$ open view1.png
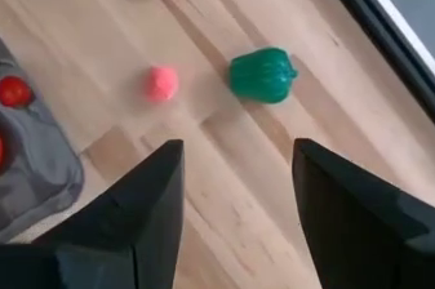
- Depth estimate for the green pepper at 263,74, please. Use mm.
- Approximately 346 millimeters.
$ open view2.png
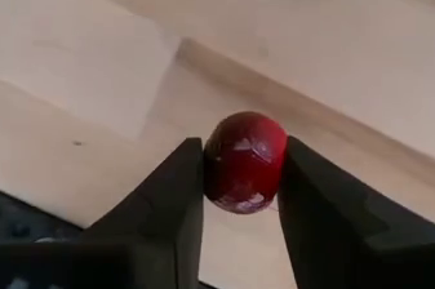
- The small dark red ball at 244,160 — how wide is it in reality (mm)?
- I'd estimate 17 millimeters.
